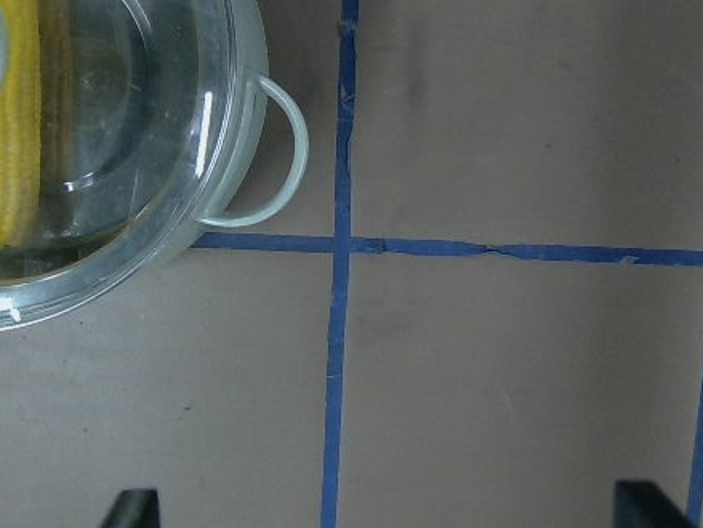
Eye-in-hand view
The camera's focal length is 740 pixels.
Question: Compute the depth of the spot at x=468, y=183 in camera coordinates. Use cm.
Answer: roughly 45.7cm

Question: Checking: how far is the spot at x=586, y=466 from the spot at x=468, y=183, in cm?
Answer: roughly 19.9cm

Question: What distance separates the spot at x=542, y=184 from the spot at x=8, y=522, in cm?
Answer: roughly 40.5cm

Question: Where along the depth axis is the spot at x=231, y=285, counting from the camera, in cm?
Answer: roughly 46.4cm

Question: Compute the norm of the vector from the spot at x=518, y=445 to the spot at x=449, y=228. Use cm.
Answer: roughly 14.8cm

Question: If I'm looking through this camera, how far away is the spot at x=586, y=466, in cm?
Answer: roughly 48.9cm

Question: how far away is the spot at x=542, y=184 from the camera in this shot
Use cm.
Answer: roughly 45.8cm

